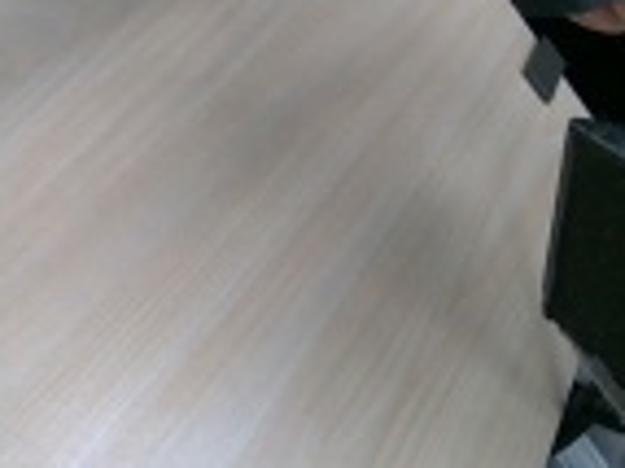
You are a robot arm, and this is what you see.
Q: Depth reading at the point at (399, 448)?
Options: 45.3 centimetres | 22.7 centimetres | 32.1 centimetres
A: 32.1 centimetres
Q: how far away is the point at (264, 395) from the camera in this shot
Options: 46.3 centimetres | 75.3 centimetres | 28.4 centimetres
A: 28.4 centimetres
Q: Report the point-to-point distance between the point at (517, 408) and the point at (76, 19).
Options: 22.0 centimetres | 14.6 centimetres | 9.6 centimetres
A: 22.0 centimetres
